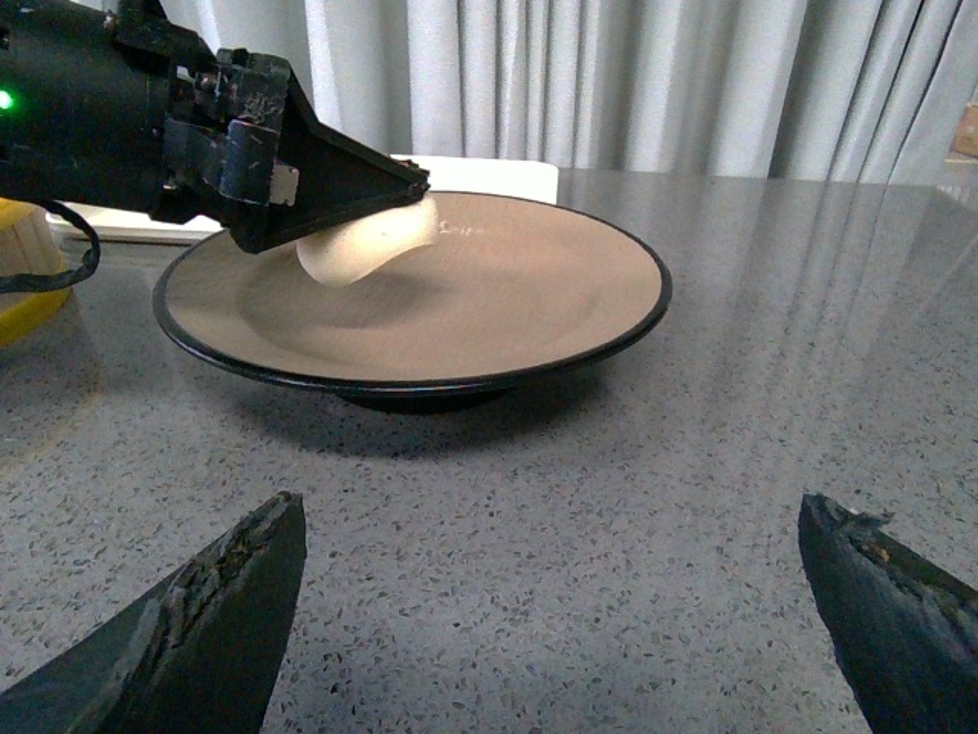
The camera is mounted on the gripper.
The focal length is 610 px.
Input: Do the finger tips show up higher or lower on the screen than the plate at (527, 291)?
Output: Lower.
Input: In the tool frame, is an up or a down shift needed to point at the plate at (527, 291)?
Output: Down.
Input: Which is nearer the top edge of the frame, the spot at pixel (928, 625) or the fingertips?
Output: The fingertips.
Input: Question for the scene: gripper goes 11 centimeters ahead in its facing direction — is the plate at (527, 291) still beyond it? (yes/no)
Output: Yes.
